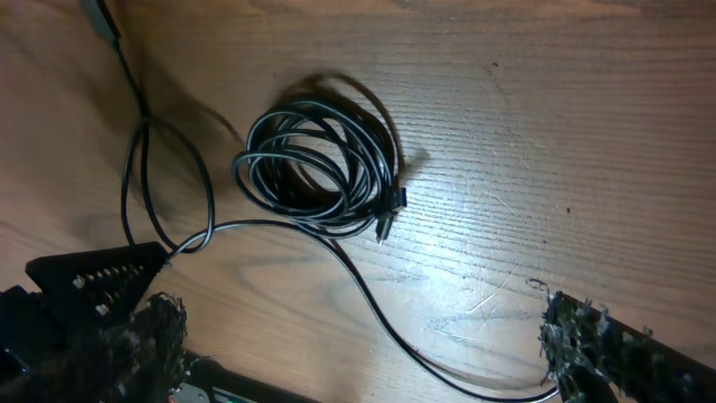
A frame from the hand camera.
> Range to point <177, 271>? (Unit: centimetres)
37.7
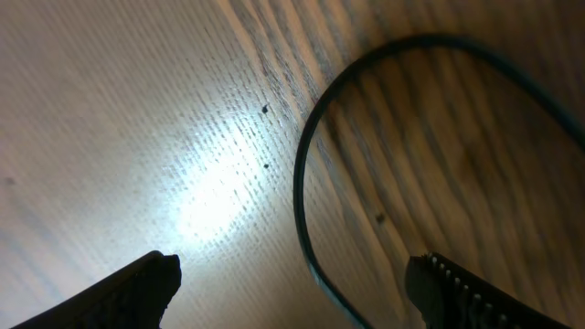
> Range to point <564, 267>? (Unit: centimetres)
13.7
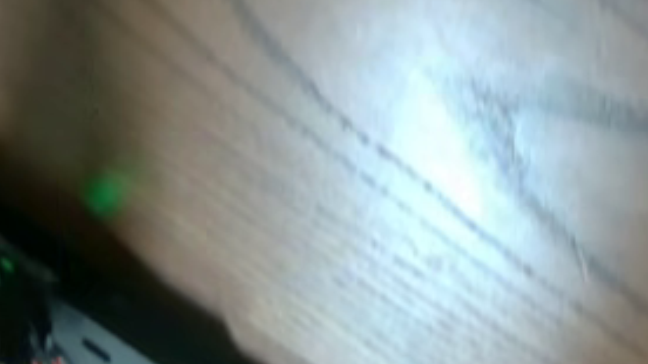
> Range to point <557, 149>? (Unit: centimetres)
24.2
